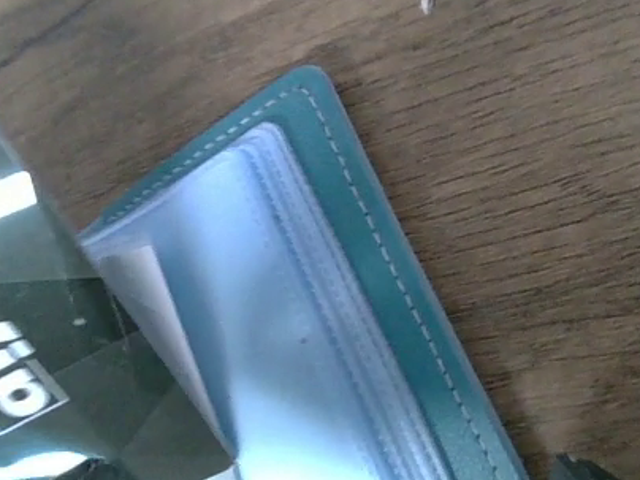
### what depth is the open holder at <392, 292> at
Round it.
11 centimetres.

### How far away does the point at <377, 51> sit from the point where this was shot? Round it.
11 centimetres.

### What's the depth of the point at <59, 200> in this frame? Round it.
14 centimetres.

